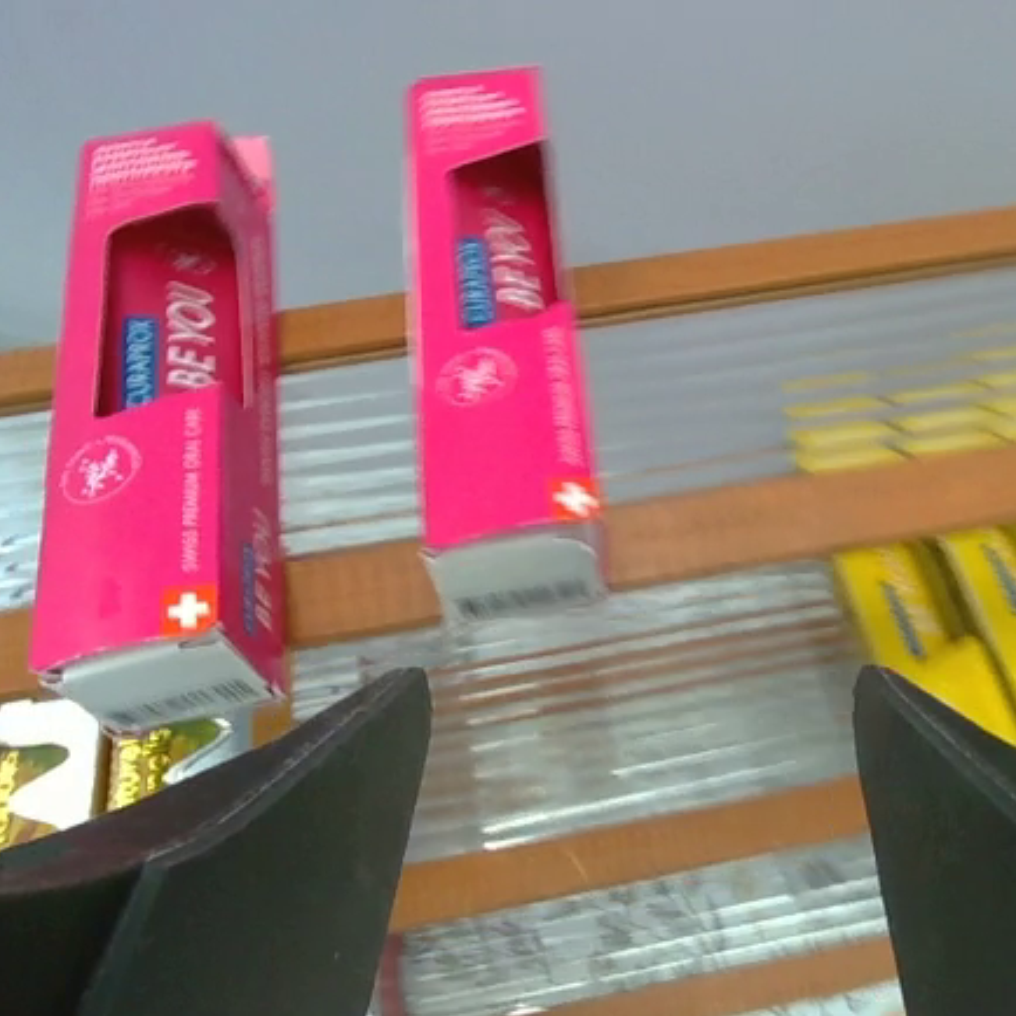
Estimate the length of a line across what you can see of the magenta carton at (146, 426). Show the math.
Real size ≈ 4.7 cm
Edges: (51, 429), (274, 424)
Apparent size = sqrt((274 - 51)^2 + (429 - 424)^2) = 223 px
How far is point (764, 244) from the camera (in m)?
0.272
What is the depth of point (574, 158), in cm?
37.3
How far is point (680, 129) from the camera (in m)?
0.348
